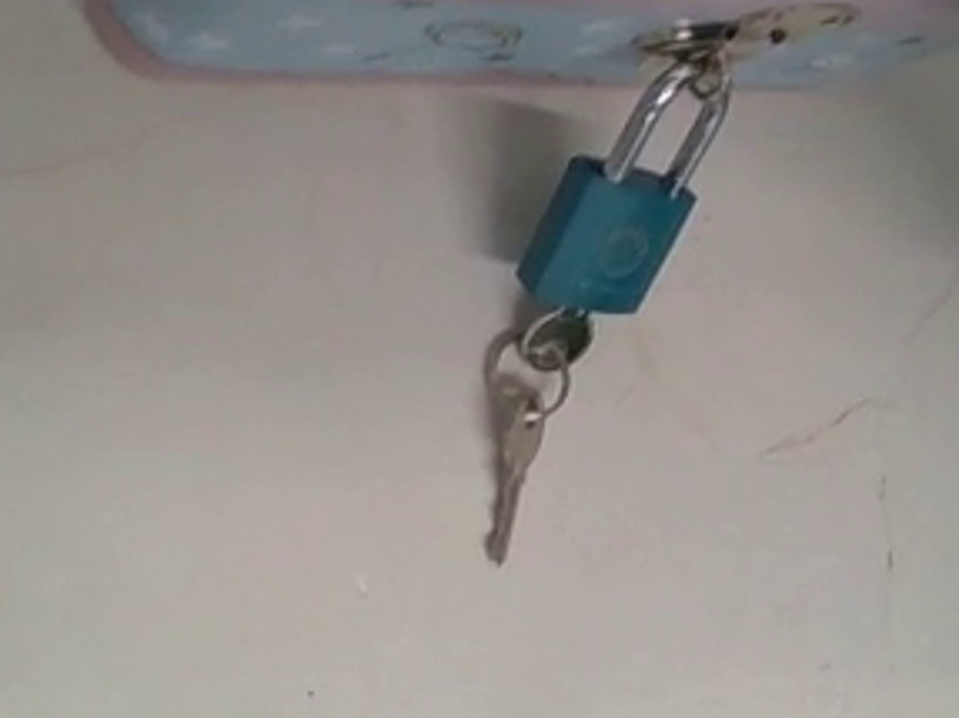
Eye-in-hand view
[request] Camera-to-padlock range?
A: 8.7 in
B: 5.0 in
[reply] A
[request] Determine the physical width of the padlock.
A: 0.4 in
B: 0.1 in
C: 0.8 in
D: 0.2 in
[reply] C
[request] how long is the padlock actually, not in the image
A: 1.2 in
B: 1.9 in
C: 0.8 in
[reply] B
